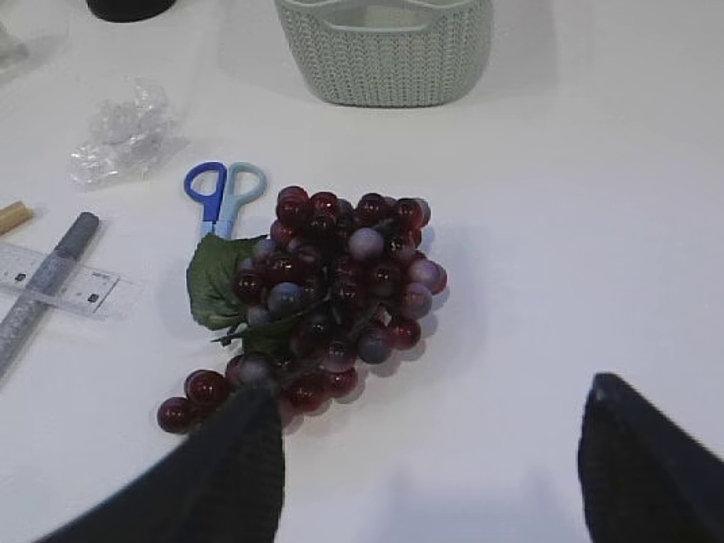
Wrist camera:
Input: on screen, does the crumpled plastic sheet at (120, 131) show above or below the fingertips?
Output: above
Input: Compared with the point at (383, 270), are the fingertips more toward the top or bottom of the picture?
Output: bottom
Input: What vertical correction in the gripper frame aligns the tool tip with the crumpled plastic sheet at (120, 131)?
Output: down by 4.6 cm
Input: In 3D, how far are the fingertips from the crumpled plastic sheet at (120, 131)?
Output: ~44.5 cm
